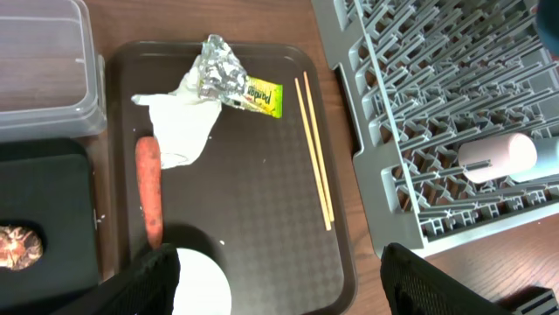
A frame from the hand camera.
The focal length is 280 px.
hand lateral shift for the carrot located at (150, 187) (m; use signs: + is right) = -0.156
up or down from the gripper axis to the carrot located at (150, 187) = down
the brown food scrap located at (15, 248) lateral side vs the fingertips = left
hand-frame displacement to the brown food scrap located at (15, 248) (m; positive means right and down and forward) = [-0.274, 0.139, 0.148]
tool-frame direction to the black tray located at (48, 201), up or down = down
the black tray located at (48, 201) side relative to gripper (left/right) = left
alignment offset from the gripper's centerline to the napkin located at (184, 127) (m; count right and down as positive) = [-0.128, 0.057]
